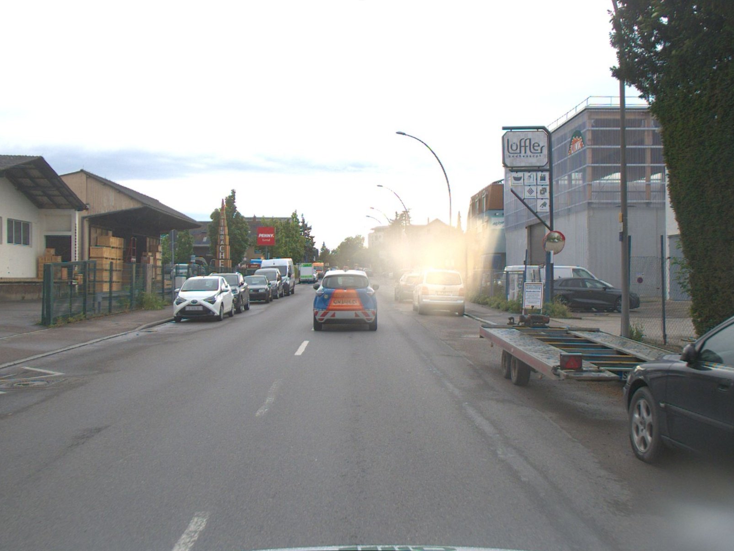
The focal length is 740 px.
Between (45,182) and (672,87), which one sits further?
(45,182)

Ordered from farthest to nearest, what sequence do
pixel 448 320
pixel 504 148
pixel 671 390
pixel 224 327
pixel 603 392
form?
pixel 504 148 → pixel 448 320 → pixel 224 327 → pixel 603 392 → pixel 671 390

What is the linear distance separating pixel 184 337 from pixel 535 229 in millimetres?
53298

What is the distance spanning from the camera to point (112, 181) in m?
51.3

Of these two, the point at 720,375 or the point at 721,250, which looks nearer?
the point at 720,375

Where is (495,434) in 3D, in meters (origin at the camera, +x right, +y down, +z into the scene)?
(1.26, 1.49, 7.29)

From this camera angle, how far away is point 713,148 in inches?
467

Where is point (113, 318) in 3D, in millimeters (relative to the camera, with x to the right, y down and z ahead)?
(-8172, 1334, 23787)

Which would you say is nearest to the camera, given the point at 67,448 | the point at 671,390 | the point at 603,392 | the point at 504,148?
the point at 671,390

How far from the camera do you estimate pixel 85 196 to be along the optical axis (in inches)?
1816

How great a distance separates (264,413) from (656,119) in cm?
975

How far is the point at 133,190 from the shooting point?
184 feet

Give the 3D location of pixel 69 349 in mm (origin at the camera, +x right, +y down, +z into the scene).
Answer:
(-6475, 1524, 16067)

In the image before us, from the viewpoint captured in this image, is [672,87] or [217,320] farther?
[217,320]

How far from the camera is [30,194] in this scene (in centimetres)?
3998

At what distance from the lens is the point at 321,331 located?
19046mm

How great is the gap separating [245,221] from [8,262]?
34833mm

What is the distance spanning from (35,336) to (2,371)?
5.71m

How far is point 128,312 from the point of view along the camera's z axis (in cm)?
2721

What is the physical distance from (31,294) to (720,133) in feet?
108

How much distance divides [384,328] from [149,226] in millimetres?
43513

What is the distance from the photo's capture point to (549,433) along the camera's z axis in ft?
23.7

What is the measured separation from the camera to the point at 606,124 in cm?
5507
